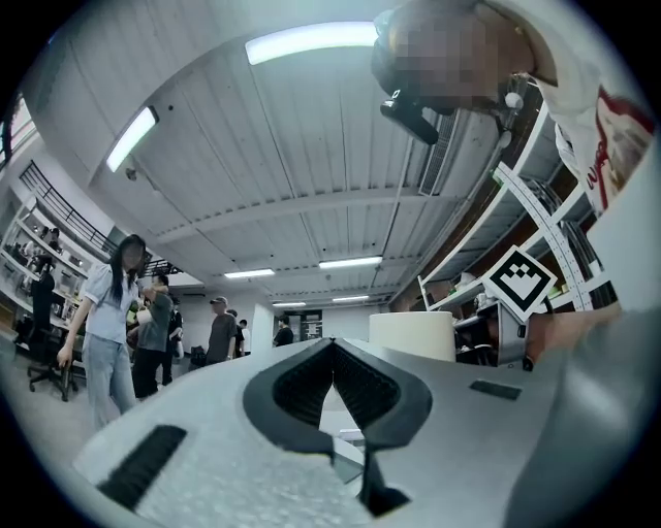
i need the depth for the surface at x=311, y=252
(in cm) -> 342.4 centimeters
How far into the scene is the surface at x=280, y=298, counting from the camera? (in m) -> 5.634 meters
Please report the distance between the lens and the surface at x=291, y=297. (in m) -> 5.620 meters
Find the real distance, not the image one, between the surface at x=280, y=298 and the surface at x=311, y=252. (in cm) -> 308.8 centimeters
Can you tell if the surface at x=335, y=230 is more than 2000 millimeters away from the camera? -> yes
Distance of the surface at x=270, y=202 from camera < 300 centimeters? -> yes
